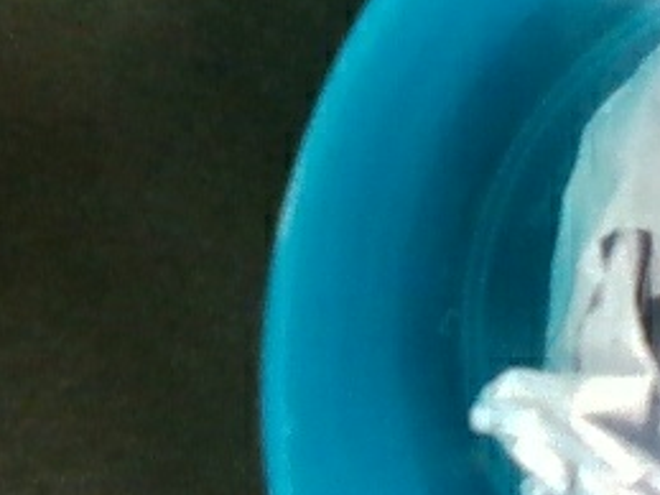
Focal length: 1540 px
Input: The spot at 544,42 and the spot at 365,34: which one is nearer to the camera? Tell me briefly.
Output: The spot at 365,34, by the look of it.
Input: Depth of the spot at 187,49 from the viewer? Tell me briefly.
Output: That's 17.3 centimeters.
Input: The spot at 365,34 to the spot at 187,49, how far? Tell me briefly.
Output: I get 5.2 centimeters.
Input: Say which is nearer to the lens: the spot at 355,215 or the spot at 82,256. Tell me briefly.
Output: The closer one is the spot at 355,215.
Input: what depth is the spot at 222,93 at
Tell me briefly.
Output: 17.3 centimeters.
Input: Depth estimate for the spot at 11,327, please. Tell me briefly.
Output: Roughly 17.5 centimeters.
